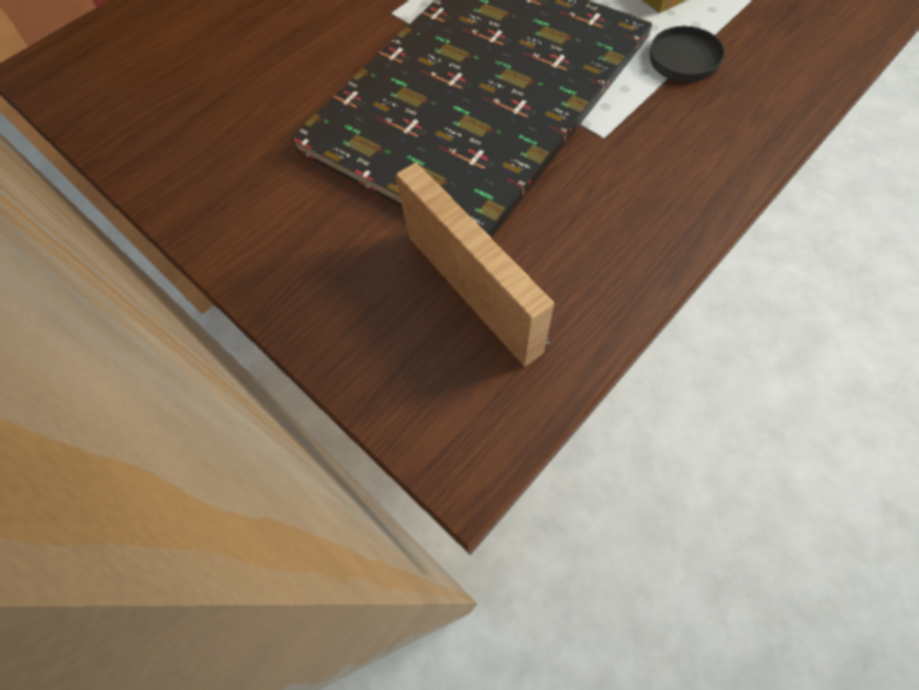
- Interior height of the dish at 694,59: 0.6cm
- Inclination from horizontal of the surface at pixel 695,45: 1 deg
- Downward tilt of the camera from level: 64 deg
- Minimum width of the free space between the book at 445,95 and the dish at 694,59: 0.7cm
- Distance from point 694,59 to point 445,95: 19.6cm
